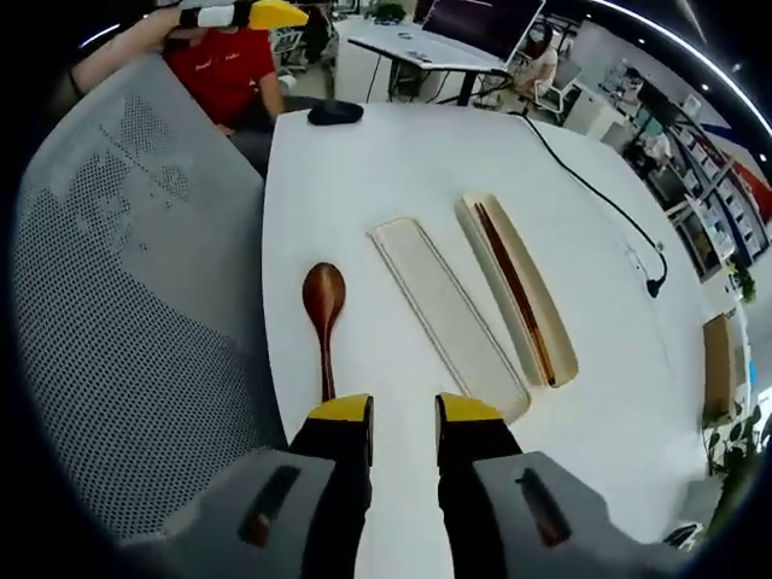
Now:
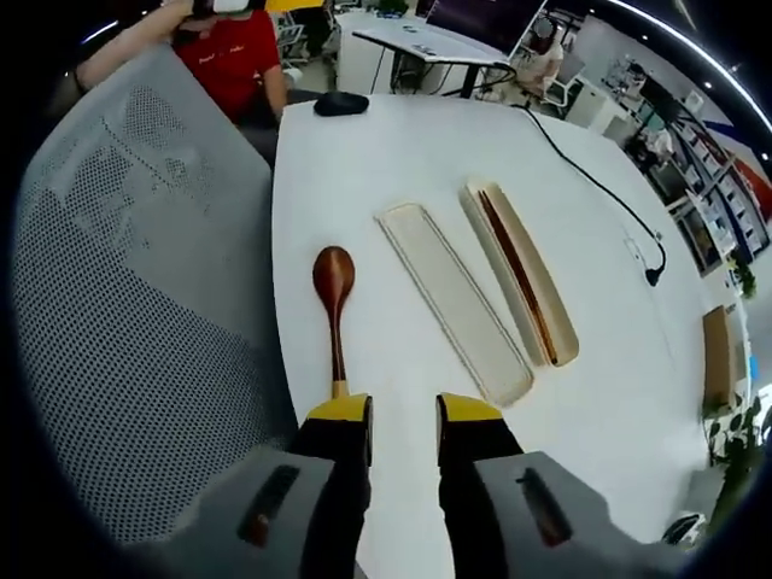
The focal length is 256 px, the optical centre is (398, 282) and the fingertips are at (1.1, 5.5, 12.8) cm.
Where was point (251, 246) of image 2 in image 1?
[242, 253]
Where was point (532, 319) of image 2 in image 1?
[530, 339]
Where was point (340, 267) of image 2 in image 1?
[331, 285]
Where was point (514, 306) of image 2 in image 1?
[512, 327]
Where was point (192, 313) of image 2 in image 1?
[187, 316]
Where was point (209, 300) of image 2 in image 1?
[203, 305]
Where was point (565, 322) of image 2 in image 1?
[564, 342]
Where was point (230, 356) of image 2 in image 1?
[223, 360]
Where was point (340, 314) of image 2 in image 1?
[330, 333]
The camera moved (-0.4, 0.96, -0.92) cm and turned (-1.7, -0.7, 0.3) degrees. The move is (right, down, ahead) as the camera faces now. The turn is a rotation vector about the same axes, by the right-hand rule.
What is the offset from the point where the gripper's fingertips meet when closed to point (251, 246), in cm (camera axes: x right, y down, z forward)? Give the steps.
In image 1: (242, 253)
Lens distortion: too large to triangulate
Estimated depth ~ 24.2 cm
Right of the camera ~ -16.0 cm
Down from the camera ~ -3.9 cm
Offset = (right, down, depth) - fingertips = (-16.0, -3.9, 24.2) - (1.1, 5.5, 12.8) = (-17.1, -9.4, 11.4) cm
Between the fingers? no
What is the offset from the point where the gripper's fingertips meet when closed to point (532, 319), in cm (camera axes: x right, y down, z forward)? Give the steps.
In image 1: (530, 339)
Lens distortion: too large to triangulate
Estimated depth ~ 23.1 cm
Right of the camera ~ 13.5 cm
Down from the camera ~ 3.7 cm
Offset = (right, down, depth) - fingertips = (13.5, 3.7, 23.1) - (1.1, 5.5, 12.8) = (12.4, -1.8, 10.3) cm
Between the fingers? no
